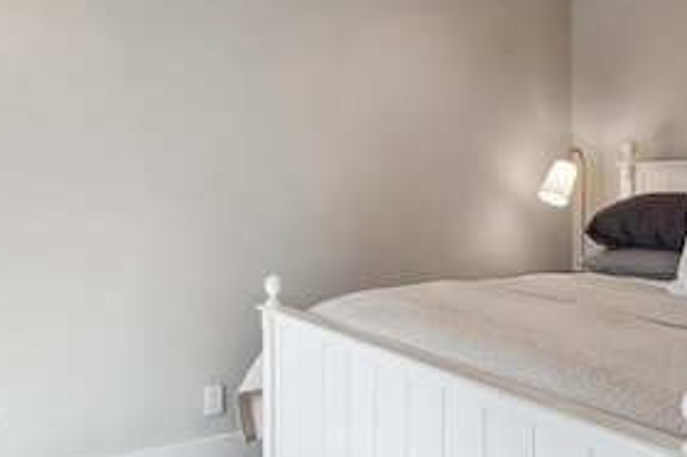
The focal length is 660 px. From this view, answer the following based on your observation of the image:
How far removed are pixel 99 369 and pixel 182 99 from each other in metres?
1.13

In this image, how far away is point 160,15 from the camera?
2560 mm

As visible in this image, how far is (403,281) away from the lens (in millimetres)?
3374

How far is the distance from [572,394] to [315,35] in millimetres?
1971

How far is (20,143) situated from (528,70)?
2.73 metres

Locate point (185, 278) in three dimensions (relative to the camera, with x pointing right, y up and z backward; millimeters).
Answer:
(-668, -202, -2693)

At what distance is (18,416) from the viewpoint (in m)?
2.35

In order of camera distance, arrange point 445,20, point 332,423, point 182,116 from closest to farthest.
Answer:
point 332,423
point 182,116
point 445,20

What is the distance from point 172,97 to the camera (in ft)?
8.56

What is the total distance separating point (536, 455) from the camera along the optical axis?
1548mm

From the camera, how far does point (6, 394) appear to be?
2.32m

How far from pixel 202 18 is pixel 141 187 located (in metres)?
0.76

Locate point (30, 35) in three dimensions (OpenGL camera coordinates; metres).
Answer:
(-1.17, 0.72, -2.28)

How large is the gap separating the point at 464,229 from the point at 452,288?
1.07 m

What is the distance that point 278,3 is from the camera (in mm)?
2872

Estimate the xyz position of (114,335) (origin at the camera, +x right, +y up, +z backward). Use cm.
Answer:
(-91, -42, -254)

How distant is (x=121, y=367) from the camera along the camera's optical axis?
8.41 feet

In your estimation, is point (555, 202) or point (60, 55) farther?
point (555, 202)

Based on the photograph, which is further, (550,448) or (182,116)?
(182,116)

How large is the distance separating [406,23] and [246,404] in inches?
76.9

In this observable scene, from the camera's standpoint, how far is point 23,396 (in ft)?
7.73

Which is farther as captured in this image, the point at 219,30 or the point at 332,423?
the point at 219,30

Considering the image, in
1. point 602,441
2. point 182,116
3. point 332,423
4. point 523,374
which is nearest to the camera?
point 602,441
